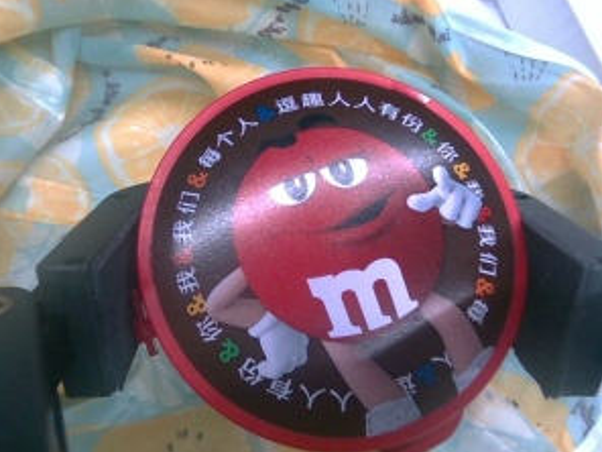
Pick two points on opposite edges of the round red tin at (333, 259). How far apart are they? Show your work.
Physical size ≈ 7.0 cm
Opposite edges: (141, 246), (524, 273)
Apparent size = √((524 − 141)² + (273 − 246)²) = 384 px
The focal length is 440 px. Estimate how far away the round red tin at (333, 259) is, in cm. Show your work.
Distance from the camera = focal length × physical size / apparent size = 440 × 7.0 / 384 = 8.0 cm
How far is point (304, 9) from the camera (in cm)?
15.4
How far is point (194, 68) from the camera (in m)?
0.144
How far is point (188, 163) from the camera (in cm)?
8.2
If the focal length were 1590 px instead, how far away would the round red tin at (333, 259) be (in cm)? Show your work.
Distance from the camera = focal length × physical size / apparent size = 1590 × 7.0 / 384 = 29.0 cm
